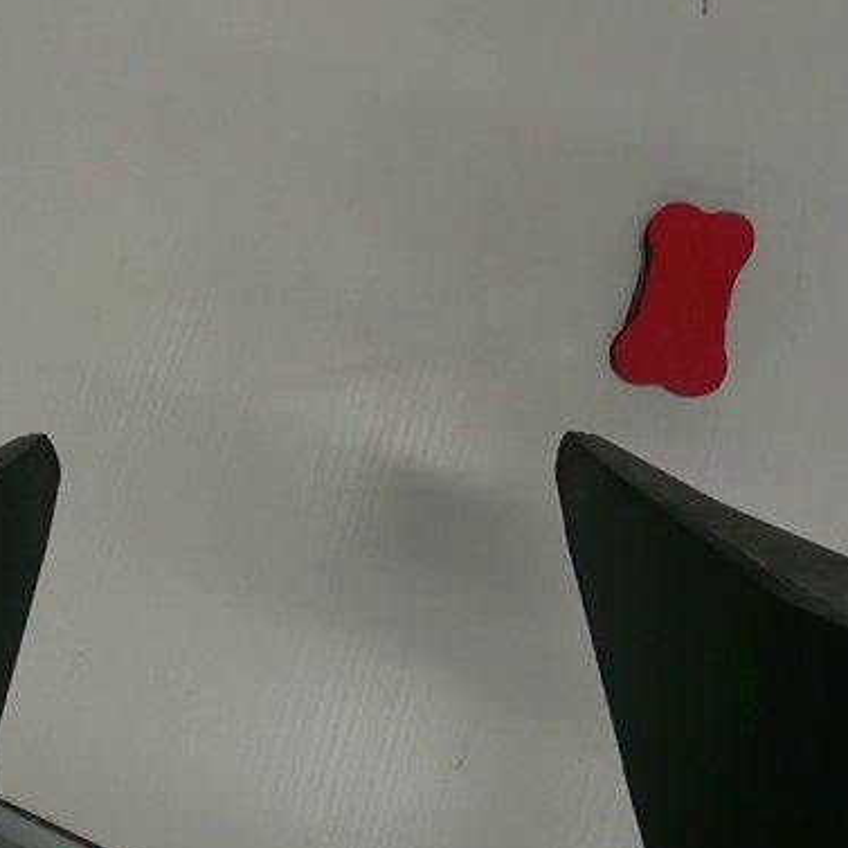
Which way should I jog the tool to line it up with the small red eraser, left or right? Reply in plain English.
Pretty sure it's right.
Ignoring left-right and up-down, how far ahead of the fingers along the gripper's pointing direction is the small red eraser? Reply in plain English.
That'd be 12.9 centimeters.
